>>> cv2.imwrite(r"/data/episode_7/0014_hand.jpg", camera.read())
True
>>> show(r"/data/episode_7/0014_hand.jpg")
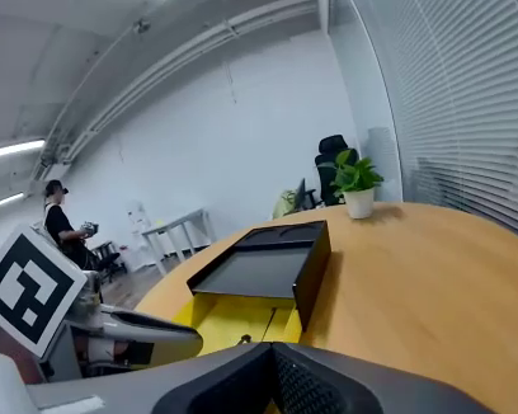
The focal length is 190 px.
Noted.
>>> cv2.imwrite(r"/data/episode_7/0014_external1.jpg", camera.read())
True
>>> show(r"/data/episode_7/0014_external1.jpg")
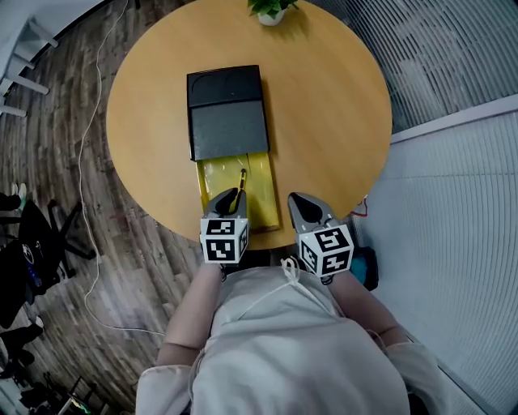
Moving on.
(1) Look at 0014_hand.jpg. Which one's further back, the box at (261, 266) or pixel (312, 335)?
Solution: the box at (261, 266)
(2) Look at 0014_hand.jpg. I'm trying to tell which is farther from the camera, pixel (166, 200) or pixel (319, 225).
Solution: pixel (166, 200)
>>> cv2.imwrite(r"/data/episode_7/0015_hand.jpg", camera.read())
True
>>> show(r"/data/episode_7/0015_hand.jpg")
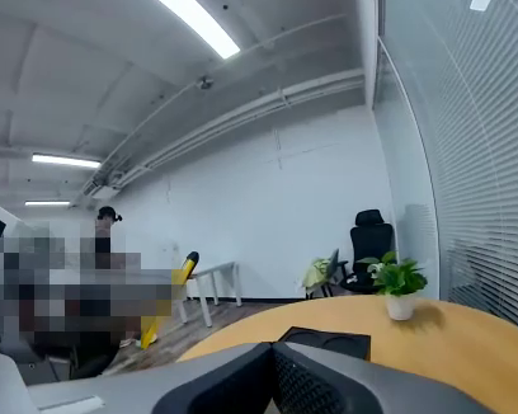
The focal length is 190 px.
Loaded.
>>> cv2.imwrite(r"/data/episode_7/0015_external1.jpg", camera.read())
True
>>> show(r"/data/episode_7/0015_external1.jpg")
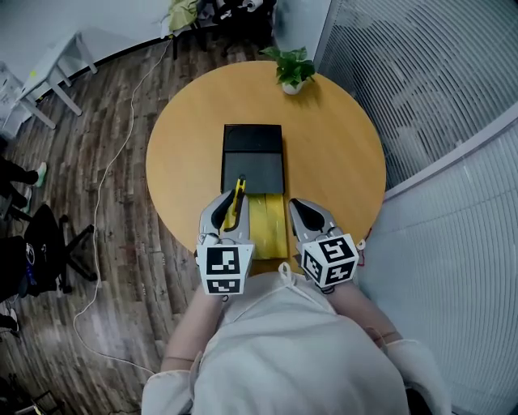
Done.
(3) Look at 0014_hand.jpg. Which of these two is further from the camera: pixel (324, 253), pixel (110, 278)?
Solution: pixel (110, 278)
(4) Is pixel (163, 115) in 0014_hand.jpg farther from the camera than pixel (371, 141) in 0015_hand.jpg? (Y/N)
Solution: Y
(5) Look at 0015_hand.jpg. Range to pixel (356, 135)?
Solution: approx. 237 centimeters
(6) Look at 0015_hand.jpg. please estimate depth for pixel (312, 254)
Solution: approx. 254 centimeters
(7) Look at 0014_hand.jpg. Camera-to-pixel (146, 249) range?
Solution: approx. 356 centimeters
